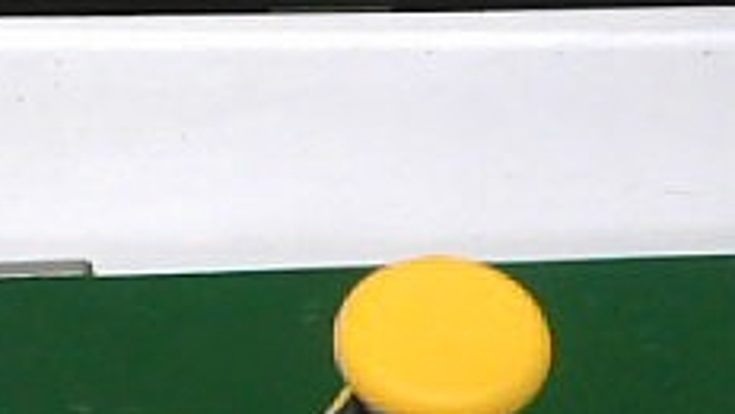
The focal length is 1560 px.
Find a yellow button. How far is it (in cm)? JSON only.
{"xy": [443, 339], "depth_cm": 26.8}
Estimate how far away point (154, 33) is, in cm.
53.4
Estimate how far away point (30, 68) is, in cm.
52.3
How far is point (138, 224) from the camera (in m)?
0.481
